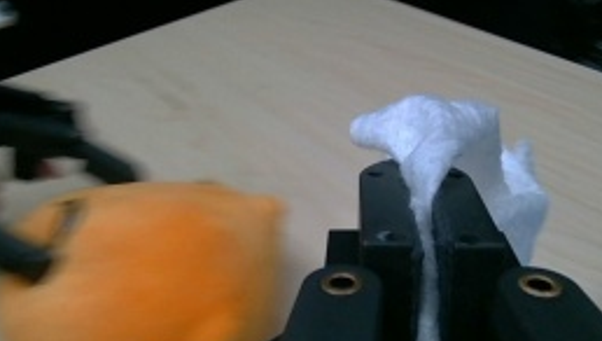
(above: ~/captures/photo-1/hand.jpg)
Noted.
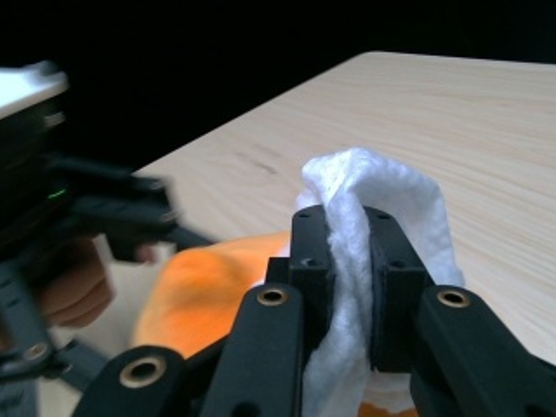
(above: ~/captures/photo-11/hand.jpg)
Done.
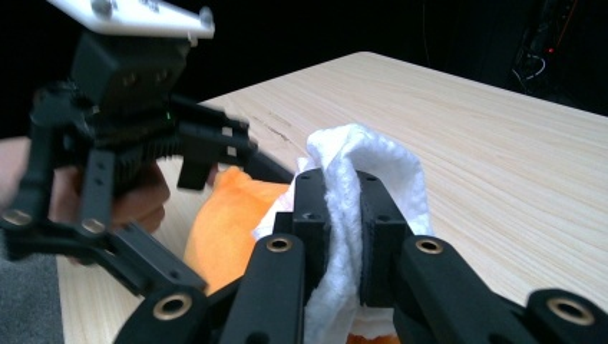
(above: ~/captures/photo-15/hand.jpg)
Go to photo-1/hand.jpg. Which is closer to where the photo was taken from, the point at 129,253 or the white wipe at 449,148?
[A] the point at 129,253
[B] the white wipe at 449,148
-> [B]
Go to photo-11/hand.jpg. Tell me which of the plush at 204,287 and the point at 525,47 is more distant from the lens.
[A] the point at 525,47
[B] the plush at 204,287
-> [A]
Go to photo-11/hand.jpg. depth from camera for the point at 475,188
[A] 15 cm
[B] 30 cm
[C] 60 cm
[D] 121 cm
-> [B]
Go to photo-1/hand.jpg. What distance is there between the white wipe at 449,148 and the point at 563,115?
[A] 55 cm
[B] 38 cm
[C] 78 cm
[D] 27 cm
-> [B]
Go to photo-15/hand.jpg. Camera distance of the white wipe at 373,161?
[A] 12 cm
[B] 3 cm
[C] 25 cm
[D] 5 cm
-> [A]
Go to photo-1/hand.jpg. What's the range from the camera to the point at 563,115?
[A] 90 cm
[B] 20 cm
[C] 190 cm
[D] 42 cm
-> [D]
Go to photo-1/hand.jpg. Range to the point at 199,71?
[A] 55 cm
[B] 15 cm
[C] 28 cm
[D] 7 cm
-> [A]
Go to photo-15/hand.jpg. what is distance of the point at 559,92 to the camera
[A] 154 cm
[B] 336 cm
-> [A]
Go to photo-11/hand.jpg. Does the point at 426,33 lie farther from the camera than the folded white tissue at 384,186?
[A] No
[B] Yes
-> [B]
